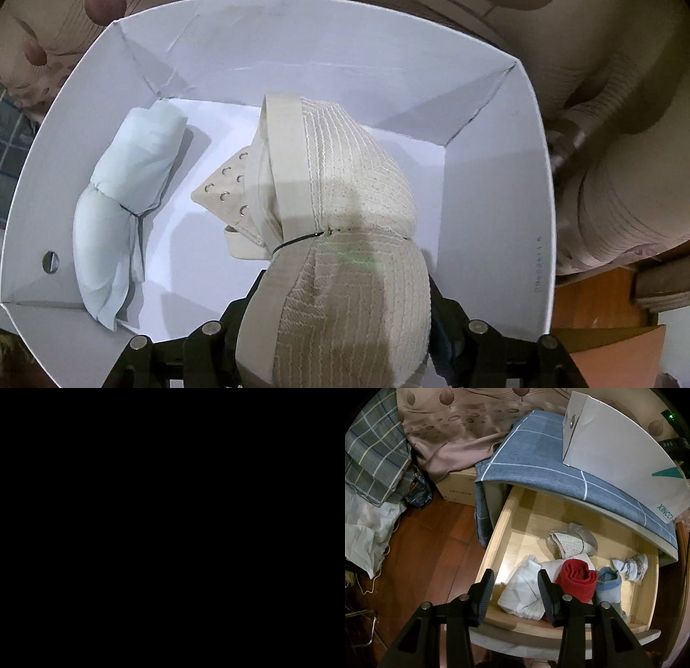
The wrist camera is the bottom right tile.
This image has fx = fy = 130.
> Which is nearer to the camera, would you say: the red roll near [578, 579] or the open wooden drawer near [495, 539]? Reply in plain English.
Of the red roll near [578, 579] and the open wooden drawer near [495, 539], the shallower in depth is the red roll.
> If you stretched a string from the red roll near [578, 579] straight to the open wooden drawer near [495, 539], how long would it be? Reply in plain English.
Taking depth into account, the red roll near [578, 579] and the open wooden drawer near [495, 539] are 12.8 cm apart.
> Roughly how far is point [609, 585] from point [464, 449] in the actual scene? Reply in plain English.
In the real scene, point [609, 585] and point [464, 449] are separated by 65.1 cm, point to point.
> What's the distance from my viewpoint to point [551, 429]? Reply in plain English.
Looking through the camera, point [551, 429] is about 21.7 cm away.
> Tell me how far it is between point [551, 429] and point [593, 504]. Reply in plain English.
Measured in 3D, the distance from point [551, 429] to point [593, 504] is 21.2 cm.
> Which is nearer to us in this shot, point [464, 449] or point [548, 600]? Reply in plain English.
In the comparison between point [464, 449] and point [548, 600], the closer to the camera is point [548, 600].
